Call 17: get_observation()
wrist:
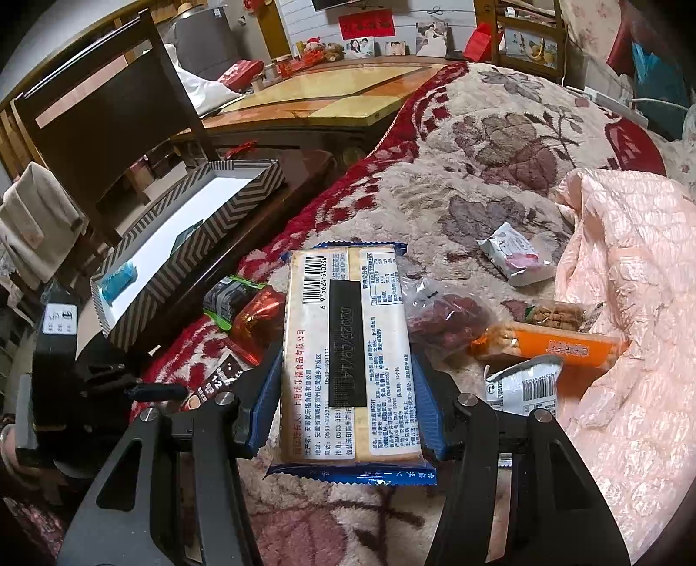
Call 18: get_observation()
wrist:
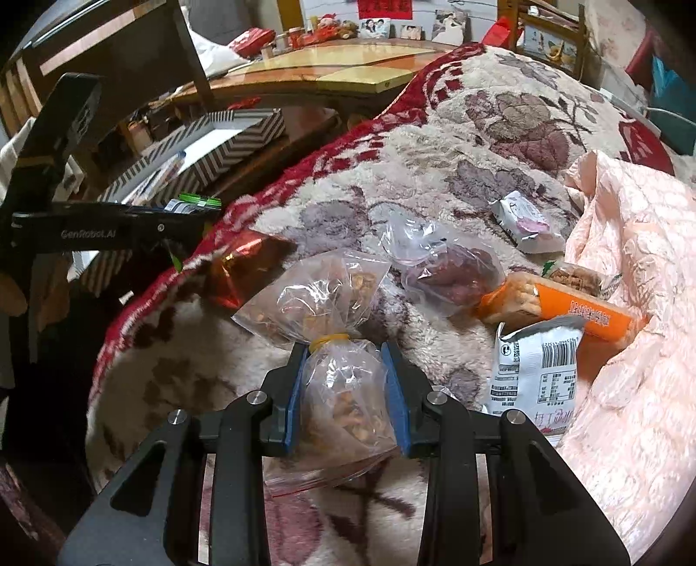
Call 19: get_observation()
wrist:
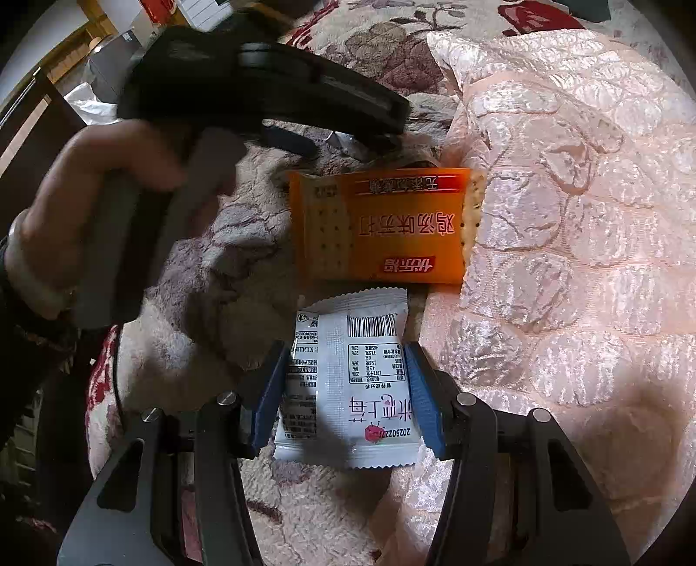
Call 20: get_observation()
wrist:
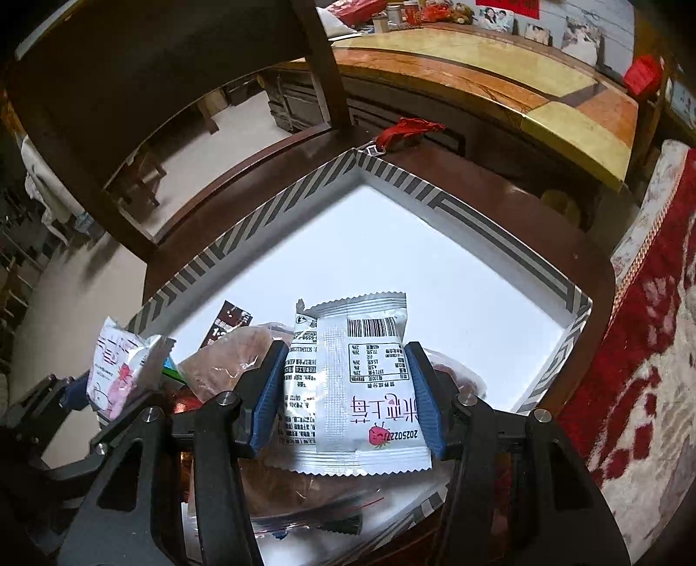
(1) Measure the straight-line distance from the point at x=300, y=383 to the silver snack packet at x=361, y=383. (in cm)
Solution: 2.3
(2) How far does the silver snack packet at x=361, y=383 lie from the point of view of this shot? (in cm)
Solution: 9.7
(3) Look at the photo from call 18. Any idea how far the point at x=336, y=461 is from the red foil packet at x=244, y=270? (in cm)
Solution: 13.2
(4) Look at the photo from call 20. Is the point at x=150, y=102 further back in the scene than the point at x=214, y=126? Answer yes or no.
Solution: no
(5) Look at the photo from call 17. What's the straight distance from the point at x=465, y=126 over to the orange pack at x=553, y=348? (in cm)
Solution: 35.4
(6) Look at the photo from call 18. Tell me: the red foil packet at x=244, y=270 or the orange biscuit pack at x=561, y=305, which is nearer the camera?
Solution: orange biscuit pack
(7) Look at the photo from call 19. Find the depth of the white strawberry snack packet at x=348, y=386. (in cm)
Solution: 10.1
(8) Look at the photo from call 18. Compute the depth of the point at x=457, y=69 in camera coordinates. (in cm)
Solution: 30.9
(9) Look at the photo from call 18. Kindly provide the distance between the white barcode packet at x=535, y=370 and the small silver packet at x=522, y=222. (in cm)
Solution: 13.0
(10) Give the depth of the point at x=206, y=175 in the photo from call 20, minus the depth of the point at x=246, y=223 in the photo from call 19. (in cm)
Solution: 99.9
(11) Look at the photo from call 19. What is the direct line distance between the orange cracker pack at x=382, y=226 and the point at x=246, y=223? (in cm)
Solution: 11.8
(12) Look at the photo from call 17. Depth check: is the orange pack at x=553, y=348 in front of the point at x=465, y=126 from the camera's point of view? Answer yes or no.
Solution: yes
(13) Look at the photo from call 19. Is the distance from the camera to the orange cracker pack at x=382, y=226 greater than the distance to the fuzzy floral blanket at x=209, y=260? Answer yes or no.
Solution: no
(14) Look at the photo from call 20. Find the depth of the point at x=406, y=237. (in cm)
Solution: 19.7
